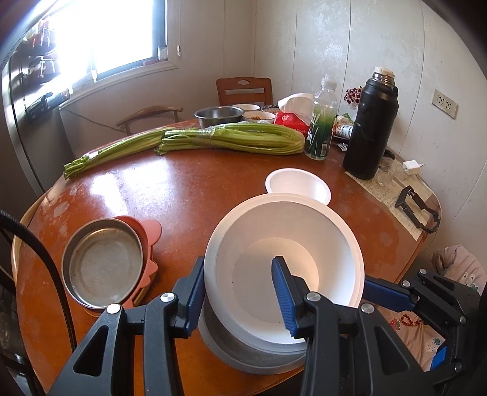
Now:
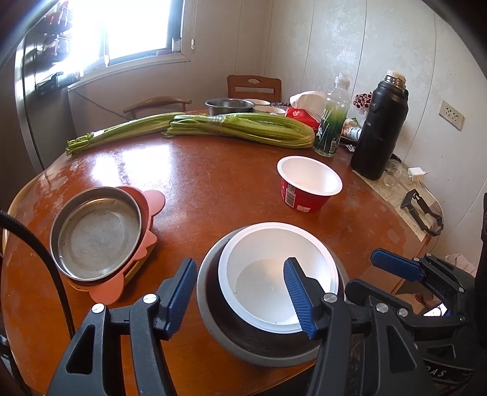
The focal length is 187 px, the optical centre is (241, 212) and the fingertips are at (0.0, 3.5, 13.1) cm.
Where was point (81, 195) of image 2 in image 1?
[84, 228]
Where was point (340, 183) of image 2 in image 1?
[329, 193]
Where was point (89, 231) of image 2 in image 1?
[97, 261]
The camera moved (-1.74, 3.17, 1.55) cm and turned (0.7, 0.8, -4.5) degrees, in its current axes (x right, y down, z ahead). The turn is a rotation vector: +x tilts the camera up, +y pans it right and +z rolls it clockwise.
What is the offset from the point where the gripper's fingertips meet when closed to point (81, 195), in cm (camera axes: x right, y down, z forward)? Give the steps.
Same point in image 1: (84, 228)
Lens distortion: too large to triangulate
Estimated depth ≈ 19.2 cm
Right of the camera ≈ -22.8 cm
Down from the camera ≈ -2.5 cm
From the fingertips = (right, down, depth) − fingertips = (-22.8, -2.5, 19.2) − (0.0, 3.5, 13.1) = (-22.8, -6.0, 6.1) cm
Would closing now pinch that exact spot? no
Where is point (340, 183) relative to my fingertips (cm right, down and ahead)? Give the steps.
Same point in image 1: (329, 193)
Lens distortion: too large to triangulate
Estimated depth ≈ 26.5 cm
Right of the camera ≈ 15.7 cm
Down from the camera ≈ -4.7 cm
From the fingertips = (right, down, depth) − fingertips = (15.7, -4.7, 26.5) − (0.0, 3.5, 13.1) = (15.7, -8.2, 13.4) cm
Would closing now pinch that exact spot? no
